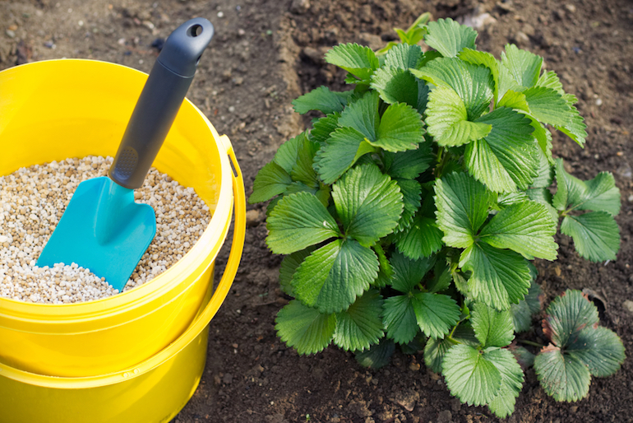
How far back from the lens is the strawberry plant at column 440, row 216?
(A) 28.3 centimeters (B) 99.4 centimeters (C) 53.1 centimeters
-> C
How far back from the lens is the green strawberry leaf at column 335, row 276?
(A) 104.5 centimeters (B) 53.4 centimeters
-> B
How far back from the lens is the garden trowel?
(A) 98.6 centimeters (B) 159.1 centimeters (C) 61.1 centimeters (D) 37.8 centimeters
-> C
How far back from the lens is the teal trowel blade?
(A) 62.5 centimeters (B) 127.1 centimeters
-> A
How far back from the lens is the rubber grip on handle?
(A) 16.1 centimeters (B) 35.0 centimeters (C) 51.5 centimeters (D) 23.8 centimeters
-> C
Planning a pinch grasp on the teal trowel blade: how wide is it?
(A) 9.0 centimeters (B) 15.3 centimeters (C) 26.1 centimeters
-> A
